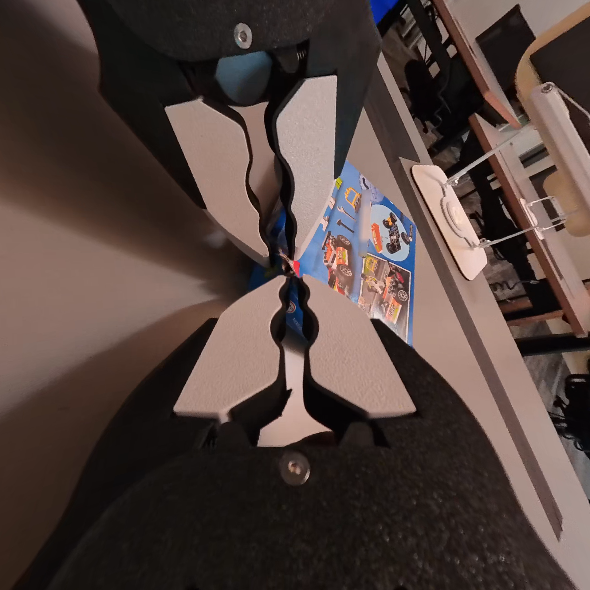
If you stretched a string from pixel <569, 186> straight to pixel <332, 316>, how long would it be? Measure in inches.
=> 18.5 inches
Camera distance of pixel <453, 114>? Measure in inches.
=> 59.2 inches
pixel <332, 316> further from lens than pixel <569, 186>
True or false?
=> false
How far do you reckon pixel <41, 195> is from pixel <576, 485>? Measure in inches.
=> 31.0 inches
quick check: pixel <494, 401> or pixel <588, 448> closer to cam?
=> pixel <494, 401>
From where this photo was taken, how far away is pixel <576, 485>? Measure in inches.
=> 16.9 inches
